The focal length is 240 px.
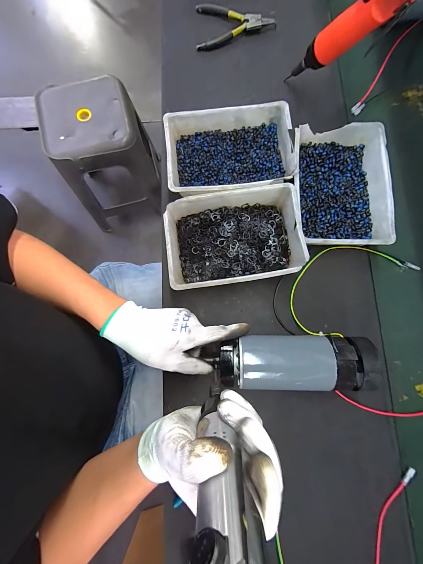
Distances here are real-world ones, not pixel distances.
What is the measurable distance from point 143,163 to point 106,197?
1.087 ft

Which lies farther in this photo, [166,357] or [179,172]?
[179,172]

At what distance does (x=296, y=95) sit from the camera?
1.509 ft

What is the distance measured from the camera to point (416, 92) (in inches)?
18.49

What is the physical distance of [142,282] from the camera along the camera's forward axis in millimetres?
536

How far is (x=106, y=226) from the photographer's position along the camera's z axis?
3.803ft

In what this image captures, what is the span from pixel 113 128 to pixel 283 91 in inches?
22.54

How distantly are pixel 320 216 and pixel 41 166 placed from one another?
1746 millimetres

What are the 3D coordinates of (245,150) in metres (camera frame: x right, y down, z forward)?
(0.061, -0.235, 0.422)

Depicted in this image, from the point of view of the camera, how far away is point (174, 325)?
0.995 ft

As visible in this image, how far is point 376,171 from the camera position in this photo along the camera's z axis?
393mm

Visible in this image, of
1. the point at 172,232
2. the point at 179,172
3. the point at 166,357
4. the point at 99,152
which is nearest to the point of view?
the point at 166,357

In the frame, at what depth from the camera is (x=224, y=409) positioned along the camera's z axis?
0.206 meters

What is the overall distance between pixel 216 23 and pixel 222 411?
2.308ft

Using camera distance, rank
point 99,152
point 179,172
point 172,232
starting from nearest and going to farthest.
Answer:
point 172,232, point 179,172, point 99,152

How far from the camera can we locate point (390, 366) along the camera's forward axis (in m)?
0.370

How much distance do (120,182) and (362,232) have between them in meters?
1.256

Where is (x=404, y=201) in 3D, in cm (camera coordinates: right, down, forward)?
(36.1, -15.1, 44.1)

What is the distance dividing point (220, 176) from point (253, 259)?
162mm

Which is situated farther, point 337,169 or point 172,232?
point 337,169

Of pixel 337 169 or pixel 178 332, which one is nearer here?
pixel 178 332

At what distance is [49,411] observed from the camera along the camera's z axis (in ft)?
1.109

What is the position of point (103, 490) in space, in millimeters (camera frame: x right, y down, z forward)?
(-117, 225, 254)
